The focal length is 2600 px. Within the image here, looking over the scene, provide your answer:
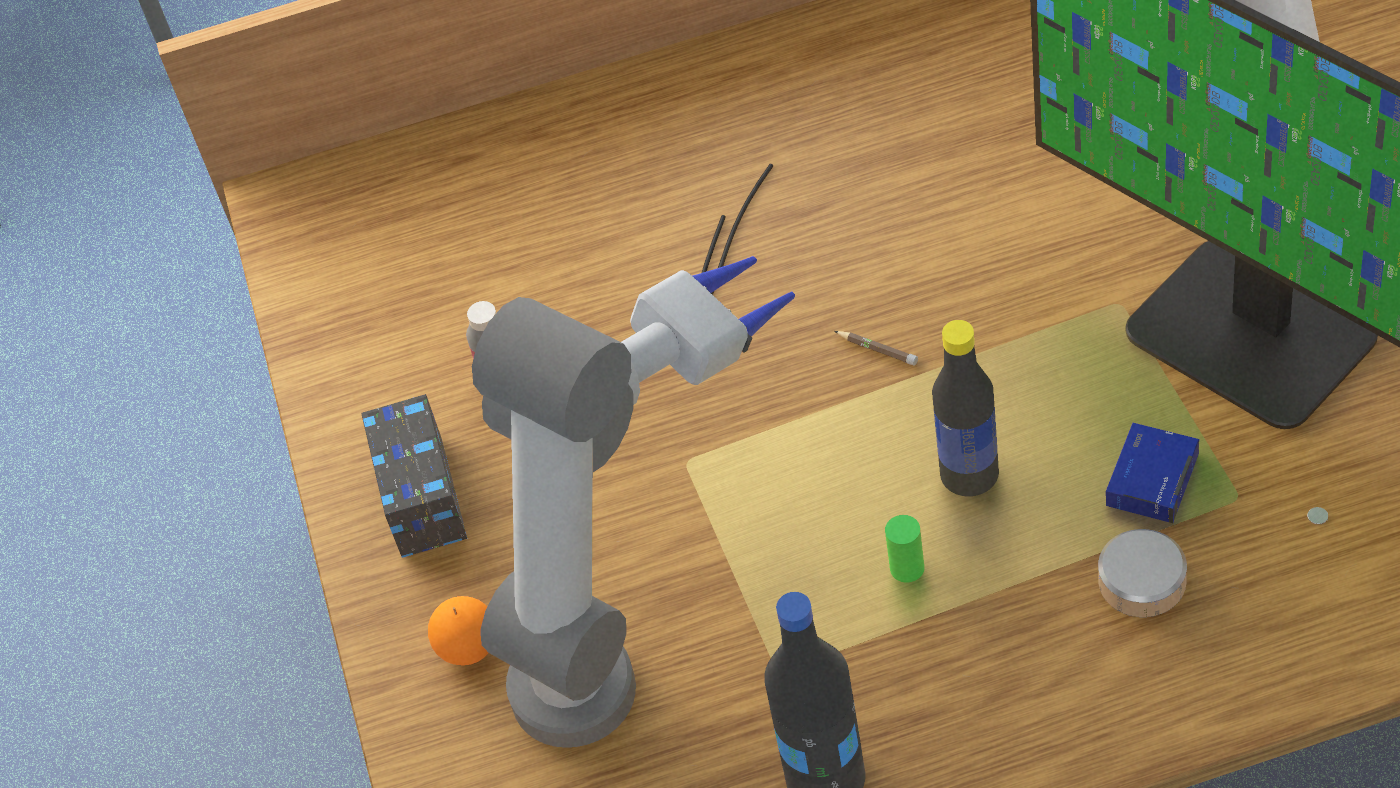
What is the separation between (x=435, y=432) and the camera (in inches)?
105.41

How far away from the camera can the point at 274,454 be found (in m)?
3.617

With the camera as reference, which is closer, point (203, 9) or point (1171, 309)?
point (1171, 309)

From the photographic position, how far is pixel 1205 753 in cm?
242.9

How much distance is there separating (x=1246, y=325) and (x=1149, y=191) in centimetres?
18.1

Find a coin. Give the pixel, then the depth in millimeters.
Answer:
(1317, 515), 2569 millimeters

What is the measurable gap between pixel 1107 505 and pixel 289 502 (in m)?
1.363

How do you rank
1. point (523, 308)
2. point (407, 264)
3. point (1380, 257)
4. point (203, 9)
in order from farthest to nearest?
point (203, 9)
point (407, 264)
point (1380, 257)
point (523, 308)

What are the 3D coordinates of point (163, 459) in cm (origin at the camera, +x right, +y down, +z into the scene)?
(-75.0, 9.2, 363.7)

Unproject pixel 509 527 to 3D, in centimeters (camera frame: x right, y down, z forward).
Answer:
(-19.7, 13.8, 269.0)

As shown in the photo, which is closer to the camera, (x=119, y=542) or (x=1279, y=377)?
(x=1279, y=377)

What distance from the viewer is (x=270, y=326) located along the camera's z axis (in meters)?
2.898

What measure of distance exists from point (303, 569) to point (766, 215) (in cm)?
95.1

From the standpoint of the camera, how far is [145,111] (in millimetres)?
4062

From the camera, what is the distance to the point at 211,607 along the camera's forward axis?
347.3 centimetres

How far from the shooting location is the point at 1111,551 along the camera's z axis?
2.536 meters

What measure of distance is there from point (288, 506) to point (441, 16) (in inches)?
34.87

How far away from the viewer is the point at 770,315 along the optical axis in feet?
8.250

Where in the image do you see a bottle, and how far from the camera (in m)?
(964, 416), 2.530 m
